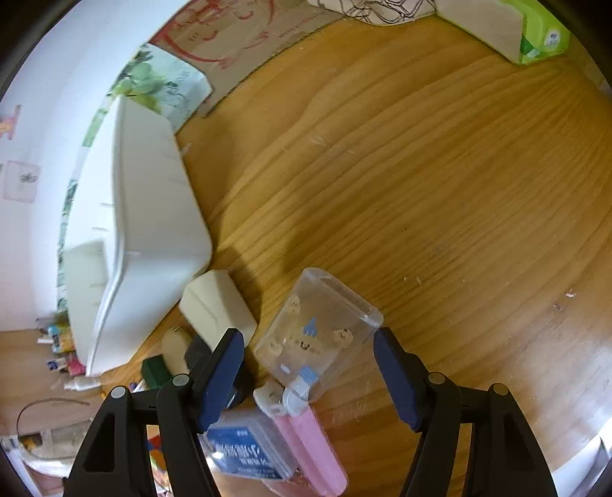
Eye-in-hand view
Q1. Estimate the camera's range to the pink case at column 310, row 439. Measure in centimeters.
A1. 13.0

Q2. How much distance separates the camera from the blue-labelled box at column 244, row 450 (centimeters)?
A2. 13.5

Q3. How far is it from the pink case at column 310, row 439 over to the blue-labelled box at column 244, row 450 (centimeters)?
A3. 5.5

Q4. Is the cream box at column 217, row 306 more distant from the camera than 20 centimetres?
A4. nope

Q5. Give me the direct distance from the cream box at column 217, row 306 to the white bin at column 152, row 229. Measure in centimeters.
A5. 7.0

